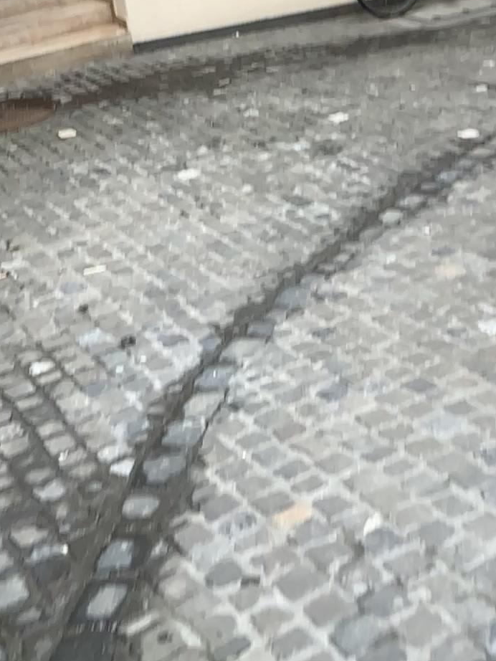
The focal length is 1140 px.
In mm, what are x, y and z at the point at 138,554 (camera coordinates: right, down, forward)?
(-252, 516, 2701)

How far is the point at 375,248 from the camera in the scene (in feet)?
13.5

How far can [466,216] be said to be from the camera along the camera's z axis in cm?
422

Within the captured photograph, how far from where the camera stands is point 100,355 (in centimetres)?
376

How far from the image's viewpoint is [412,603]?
7.74 ft

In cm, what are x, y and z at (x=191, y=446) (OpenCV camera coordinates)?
(-15, 31, 311)

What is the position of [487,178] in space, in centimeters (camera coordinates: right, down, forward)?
(96, -60, 451)

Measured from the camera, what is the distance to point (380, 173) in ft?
15.5

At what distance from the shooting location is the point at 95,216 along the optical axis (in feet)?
15.6

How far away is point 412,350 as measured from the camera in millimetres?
3497

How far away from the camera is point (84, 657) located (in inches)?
94.5

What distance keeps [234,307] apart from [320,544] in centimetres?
142

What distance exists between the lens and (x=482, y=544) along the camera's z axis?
8.18 ft
